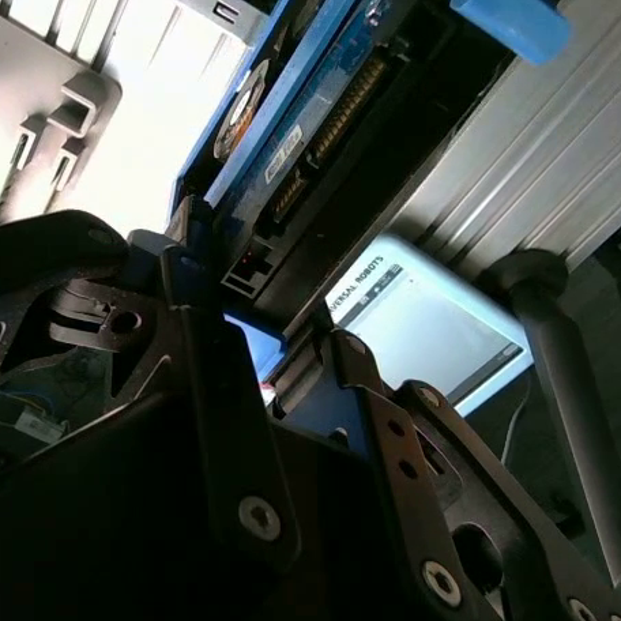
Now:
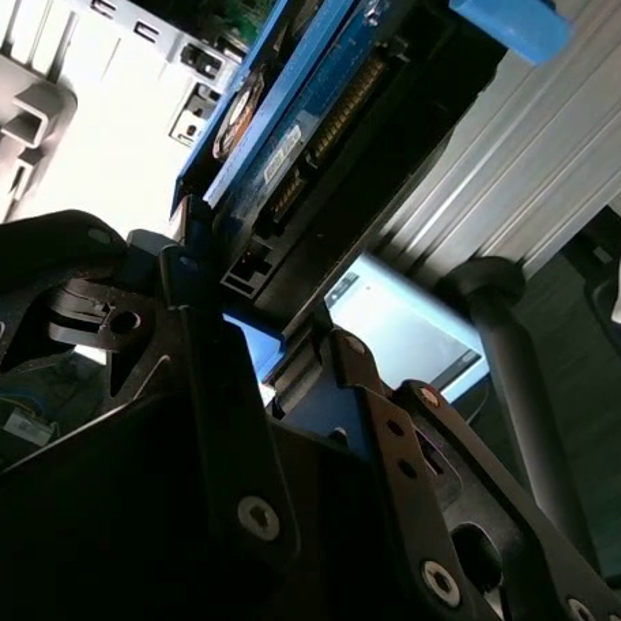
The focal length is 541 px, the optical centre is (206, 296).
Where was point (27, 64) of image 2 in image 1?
[72, 53]
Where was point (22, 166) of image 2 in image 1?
[65, 156]
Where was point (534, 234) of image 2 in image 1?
[578, 227]
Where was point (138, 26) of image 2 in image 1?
[217, 6]
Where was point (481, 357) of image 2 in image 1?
[523, 351]
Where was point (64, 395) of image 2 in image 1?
[75, 393]
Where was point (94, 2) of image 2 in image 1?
out of view
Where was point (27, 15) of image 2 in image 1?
[74, 2]
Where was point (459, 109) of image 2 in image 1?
on the gripper
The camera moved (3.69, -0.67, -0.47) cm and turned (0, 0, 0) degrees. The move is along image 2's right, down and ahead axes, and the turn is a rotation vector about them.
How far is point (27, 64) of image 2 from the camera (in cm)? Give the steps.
Same point in image 1: (72, 53)
Lens distortion: small
With the camera's turn undone = (72, 53) rotated by (0, 0, 0) degrees = (72, 53)
Parallax in x = 72 - 27 = 45 px
Pixels from centre = 72 - 206 = -134 px
Depth = (focal length · move right - pixels from centre · move ahead) / parallax = (541 · 3.69 - (-134) · (-0.47)) / 45 = (1996.29 - 62.98) / 45 = 1933.31 / 45 = 43.0 cm
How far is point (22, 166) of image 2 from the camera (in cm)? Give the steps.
Same point in image 1: (65, 156)
Lens distortion: small
With the camera's turn undone = (65, 156) rotated by (0, 0, 0) degrees = (65, 156)
Parallax in x = 65 - 22 = 43 px
Pixels from centre = 65 - 206 = -141 px
Depth = (focal length · move right - pixels from centre · move ahead) / parallax = (541 · 3.69 - (-141) · (-0.47)) / 43 = (1996.29 - 66.27) / 43 = 1930.02 / 43 = 44.9 cm
